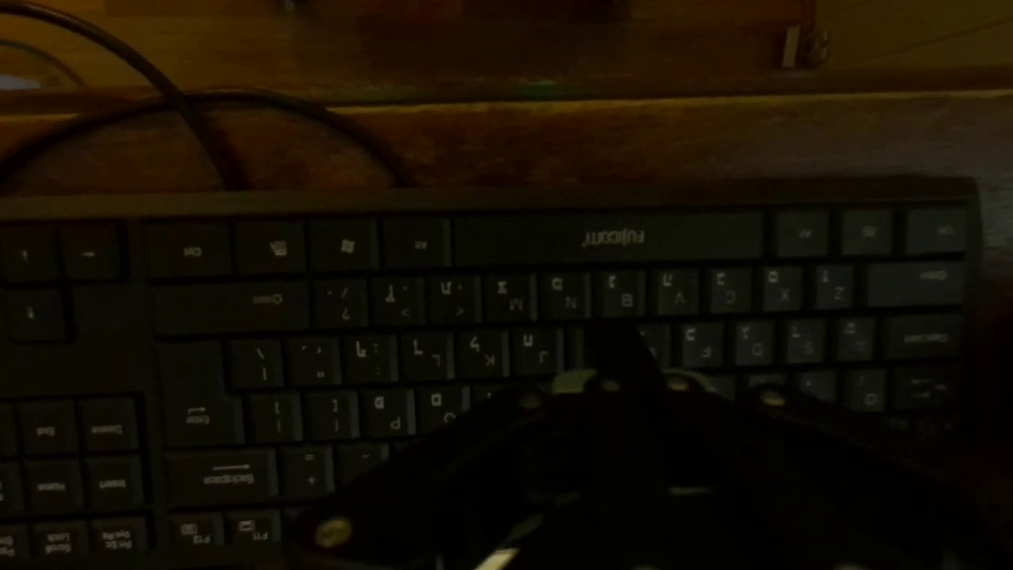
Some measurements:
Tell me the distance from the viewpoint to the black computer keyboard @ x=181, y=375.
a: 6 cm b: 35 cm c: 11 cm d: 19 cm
d

